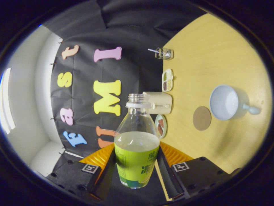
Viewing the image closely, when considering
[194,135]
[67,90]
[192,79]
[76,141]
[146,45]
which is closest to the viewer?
[194,135]

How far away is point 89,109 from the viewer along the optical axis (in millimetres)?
874

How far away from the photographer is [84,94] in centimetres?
83.8

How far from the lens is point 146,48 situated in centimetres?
69.8

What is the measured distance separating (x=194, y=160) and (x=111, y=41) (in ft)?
3.367

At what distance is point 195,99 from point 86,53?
1038mm

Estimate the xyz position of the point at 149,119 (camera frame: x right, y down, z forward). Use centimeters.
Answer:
(1.6, 2.4, 11.5)

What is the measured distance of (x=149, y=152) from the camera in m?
0.094

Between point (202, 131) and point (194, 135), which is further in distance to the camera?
point (194, 135)

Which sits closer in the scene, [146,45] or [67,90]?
[146,45]

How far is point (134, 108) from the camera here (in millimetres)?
112

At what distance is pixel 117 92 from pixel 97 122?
0.436 metres

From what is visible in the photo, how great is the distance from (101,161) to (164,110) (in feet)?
1.780

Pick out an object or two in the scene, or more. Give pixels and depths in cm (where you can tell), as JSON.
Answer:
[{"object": "bottle", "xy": [136, 154], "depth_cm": 9.1}, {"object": "cup", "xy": [224, 102]}]

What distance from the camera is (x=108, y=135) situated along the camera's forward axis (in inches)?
36.43

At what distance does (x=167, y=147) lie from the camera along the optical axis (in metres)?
0.109

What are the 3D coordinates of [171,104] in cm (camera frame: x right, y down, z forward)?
(22.0, 1.3, 56.5)

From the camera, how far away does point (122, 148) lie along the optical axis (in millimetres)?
96
